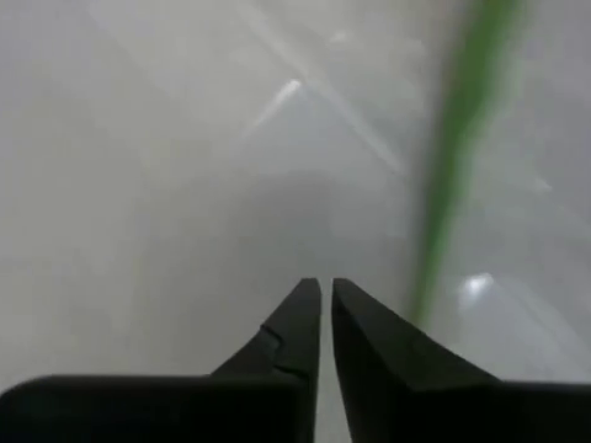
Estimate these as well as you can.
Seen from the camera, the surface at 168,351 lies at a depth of 5.4 inches.
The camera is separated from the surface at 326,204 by 5.3 inches.
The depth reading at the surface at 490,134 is 5.4 inches.
